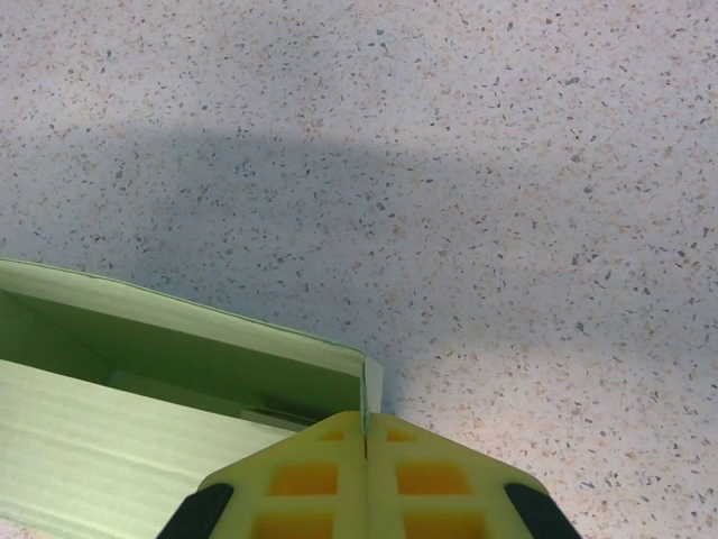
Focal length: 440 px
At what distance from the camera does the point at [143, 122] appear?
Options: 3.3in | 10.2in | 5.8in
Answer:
10.2in
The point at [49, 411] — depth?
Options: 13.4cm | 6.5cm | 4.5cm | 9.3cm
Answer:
13.4cm
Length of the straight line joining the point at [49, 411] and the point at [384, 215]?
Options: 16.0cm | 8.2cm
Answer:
16.0cm
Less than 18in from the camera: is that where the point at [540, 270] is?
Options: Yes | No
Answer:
Yes
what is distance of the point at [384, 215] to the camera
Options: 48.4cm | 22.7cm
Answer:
22.7cm
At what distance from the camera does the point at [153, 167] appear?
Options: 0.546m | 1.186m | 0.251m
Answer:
0.251m
